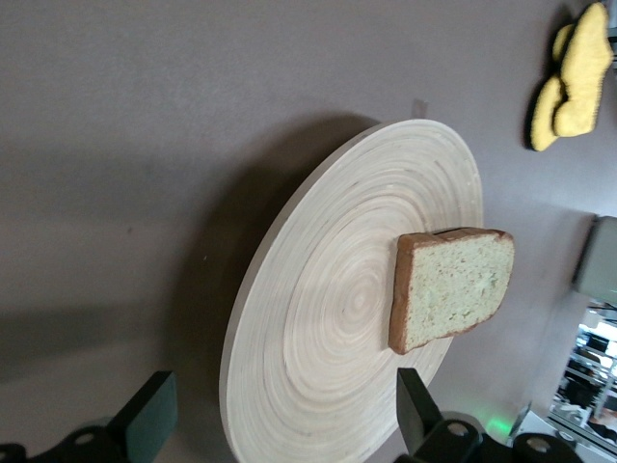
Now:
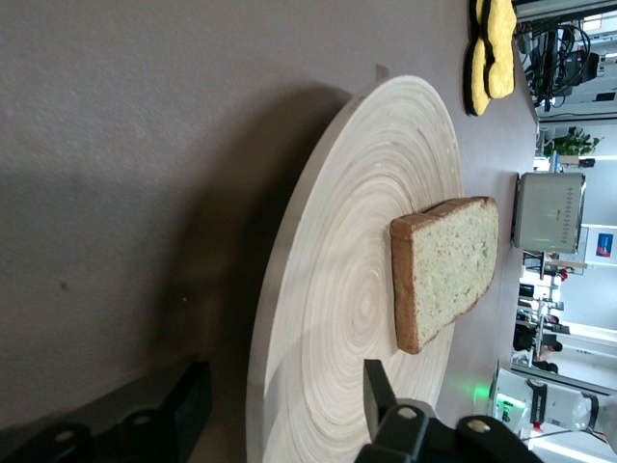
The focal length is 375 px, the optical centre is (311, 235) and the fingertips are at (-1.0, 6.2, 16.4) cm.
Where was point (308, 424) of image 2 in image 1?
[282, 375]
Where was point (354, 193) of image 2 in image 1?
[360, 206]
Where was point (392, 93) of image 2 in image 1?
[405, 131]
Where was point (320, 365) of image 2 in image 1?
[303, 335]
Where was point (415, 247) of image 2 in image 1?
[416, 262]
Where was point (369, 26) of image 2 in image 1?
[413, 65]
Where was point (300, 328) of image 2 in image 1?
[288, 299]
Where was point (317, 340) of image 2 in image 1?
[304, 314]
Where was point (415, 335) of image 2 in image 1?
[403, 338]
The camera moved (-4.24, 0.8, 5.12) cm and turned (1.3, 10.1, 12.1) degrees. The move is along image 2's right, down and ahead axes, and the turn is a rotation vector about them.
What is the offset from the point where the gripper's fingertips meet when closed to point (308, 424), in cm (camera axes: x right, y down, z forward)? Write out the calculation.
In image 1: (282, 375)
Lens distortion: small
Without the rotation = (282, 375) rotated by (-1.3, -10.1, -12.1) degrees = (246, 398)
Shift in x = 246 - 308 = -62 px
Pixels from centre = 246 - 311 = -65 px
Depth = (focal length × move right - pixels from centre × move ahead) / shift = (375 × (-4.24) - (-65) × 5.12) / (-62) = (-1590 - (-332.8)) / (-62) = -1257.2 / (-62) = 20.3 cm
Right of the camera = (x - centre x) × depth / focal length = (308 - 311) × 20.3 / 375 = -0.2 cm
Down from the camera = (y - centre y) × depth / focal length = (424 - 235) × 20.3 / 375 = 10.2 cm
Offset = (right, down, depth) - fingertips = (-0.2, 10.2, 20.3) - (-1.0, 6.2, 16.4) = (0.8, 4.0, 3.9) cm
Is that point where the fingertips would close? no
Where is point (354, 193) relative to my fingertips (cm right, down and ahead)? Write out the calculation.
In image 1: (360, 206)
Lens distortion: small
Without the rotation = (360, 206) rotated by (-1.3, -10.1, -12.1) degrees = (288, 212)
Shift in x = 288 - 354 = -66 px
Pixels from centre = 288 - 311 = -23 px
Depth = (focal length × move right - pixels from centre × move ahead) / shift = (375 × (-4.24) - (-23) × 5.12) / (-66) = (-1590 - (-117.76)) / (-66) = -1472.24 / (-66) = 22.3 cm
Right of the camera = (x - centre x) × depth / focal length = (354 - 311) × 22.3 / 375 = 2.6 cm
Down from the camera = (y - centre y) × depth / focal length = (193 - 235) × 22.3 / 375 = -2.5 cm
Offset = (right, down, depth) - fingertips = (2.6, -2.5, 22.3) - (-1.0, 6.2, 16.4) = (3.6, -8.7, 5.9) cm
Is that point where the fingertips would close? no
